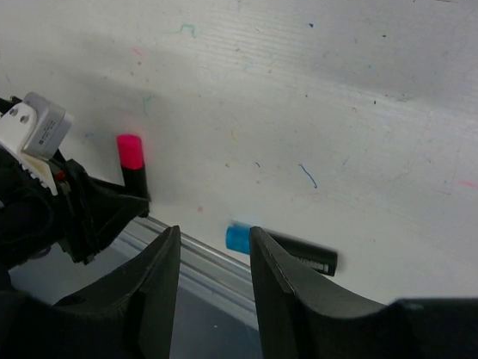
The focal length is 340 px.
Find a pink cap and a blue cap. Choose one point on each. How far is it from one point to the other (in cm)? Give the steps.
Pink cap: at (129, 144), depth ≈ 35.2 cm
Blue cap: at (236, 233), depth ≈ 33.2 cm
Offset in the image plane ≈ 14.2 cm
Depth offset = 35.2 - 33.2 = 2.0 cm
Distance = sqrt(offset in the image plane^2 + depth offset^2) = sqrt(14.2^2 + 2.0^2) = 14.3 cm
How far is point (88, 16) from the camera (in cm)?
31.6
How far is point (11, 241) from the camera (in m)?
0.27
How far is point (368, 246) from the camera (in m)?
0.28
